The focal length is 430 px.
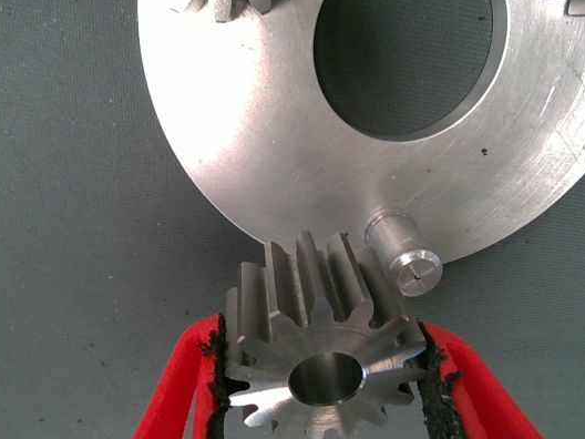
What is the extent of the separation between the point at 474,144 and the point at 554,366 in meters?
0.109

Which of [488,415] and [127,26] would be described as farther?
[127,26]

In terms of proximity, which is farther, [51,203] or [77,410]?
[77,410]

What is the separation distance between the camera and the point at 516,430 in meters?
0.065

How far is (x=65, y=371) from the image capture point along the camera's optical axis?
151 millimetres

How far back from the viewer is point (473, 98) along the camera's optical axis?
12.2cm

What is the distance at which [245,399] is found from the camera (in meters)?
0.086

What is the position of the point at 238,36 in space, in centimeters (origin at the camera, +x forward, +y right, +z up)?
(10.7, -1.3, 4.5)

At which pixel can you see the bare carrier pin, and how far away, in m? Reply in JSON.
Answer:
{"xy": [403, 253], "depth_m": 0.112}

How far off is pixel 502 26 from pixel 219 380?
4.36 inches

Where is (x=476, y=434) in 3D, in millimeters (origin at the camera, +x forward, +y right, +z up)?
(67, 29, -34)

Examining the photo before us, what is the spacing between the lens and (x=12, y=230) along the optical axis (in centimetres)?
12.8

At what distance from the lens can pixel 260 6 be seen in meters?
0.080

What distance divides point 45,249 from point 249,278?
80 mm

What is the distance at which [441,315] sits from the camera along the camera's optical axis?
15.7cm

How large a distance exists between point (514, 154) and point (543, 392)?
113 millimetres

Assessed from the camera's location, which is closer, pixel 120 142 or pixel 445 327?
pixel 120 142

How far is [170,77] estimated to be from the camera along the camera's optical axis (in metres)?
0.109
